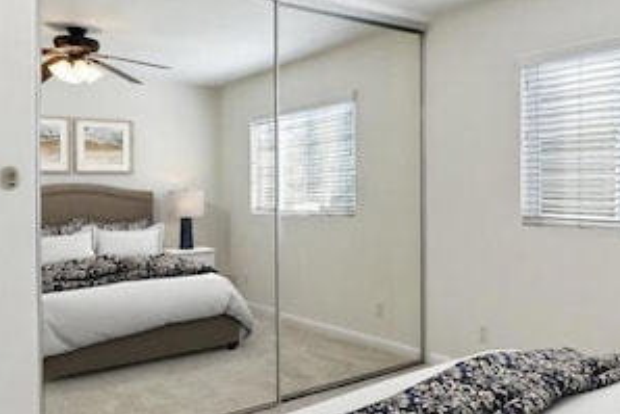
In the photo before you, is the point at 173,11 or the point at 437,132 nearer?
the point at 173,11

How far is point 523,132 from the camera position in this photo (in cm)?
384

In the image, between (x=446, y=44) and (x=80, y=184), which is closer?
(x=80, y=184)

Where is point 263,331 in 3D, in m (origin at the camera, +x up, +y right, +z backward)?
(-0.72, -0.25, -3.89)

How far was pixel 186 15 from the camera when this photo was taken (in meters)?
3.56

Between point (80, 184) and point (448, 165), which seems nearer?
point (80, 184)

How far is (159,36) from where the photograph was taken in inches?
137

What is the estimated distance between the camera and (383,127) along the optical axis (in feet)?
14.1

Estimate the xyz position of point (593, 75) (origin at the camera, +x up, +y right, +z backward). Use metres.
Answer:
(0.73, 1.58, -3.42)

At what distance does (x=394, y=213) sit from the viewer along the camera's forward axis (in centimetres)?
440

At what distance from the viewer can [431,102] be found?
4448 millimetres

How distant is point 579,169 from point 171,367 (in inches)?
98.4

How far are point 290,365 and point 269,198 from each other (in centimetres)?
101

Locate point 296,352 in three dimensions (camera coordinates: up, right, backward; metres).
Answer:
(-0.88, -0.06, -4.01)

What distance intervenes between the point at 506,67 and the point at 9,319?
299 centimetres

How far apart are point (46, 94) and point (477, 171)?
8.21ft

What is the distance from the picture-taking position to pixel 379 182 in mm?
4293

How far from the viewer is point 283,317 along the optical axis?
3.94 metres

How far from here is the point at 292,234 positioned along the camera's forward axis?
395cm

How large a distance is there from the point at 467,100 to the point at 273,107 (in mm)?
1292

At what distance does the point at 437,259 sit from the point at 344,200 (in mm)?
841
